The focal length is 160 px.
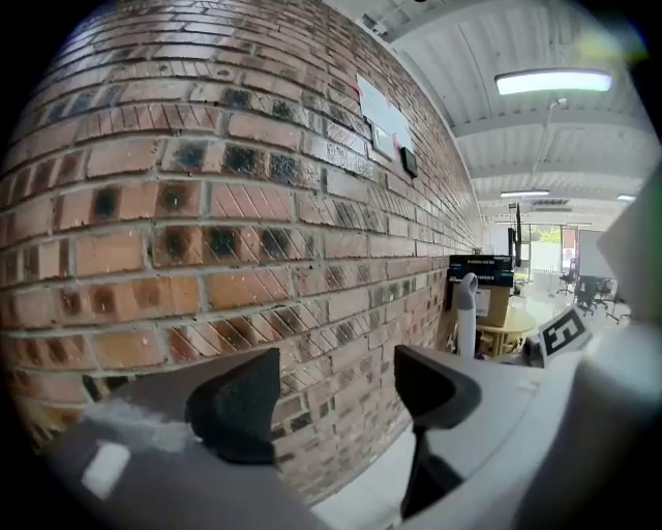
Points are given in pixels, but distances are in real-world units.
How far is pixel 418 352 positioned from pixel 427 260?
0.598m

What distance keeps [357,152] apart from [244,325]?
0.395 metres

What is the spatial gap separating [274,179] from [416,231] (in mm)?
465

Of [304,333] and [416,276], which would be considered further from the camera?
[416,276]

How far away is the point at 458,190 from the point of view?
3.628 ft

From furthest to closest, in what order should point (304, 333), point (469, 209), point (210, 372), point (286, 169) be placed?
point (469, 209)
point (304, 333)
point (286, 169)
point (210, 372)

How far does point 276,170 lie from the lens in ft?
0.660

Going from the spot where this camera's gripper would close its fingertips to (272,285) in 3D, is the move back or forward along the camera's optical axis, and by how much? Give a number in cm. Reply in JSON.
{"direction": "forward", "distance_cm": 10.2}

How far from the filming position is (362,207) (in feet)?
1.044

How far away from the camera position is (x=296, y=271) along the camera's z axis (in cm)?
23.5

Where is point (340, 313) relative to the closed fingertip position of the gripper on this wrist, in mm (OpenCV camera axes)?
(-1, 32, 187)

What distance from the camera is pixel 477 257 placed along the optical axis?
70.2cm

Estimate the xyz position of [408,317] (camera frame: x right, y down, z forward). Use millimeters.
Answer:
(239, 162, 492)

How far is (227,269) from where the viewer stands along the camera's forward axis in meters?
0.172

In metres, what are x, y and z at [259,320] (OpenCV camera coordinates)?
(-0.109, 0.071, 0.200)

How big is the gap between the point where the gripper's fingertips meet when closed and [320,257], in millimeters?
172

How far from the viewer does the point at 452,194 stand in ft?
2.993

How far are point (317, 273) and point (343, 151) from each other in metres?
0.255

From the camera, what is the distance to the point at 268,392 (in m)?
0.067

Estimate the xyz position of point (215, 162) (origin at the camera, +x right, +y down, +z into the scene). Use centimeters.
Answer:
(-15.6, -13.8, 14.8)

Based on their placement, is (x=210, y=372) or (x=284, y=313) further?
(x=284, y=313)

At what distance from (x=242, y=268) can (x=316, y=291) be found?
121 millimetres

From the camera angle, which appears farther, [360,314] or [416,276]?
[416,276]

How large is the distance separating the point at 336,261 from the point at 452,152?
1.770 metres

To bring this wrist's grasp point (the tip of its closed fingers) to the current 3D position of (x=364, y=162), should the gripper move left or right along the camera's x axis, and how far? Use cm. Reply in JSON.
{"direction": "right", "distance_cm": 5.5}

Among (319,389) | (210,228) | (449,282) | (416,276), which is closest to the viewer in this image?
(210,228)

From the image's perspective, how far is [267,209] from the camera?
0.199 meters
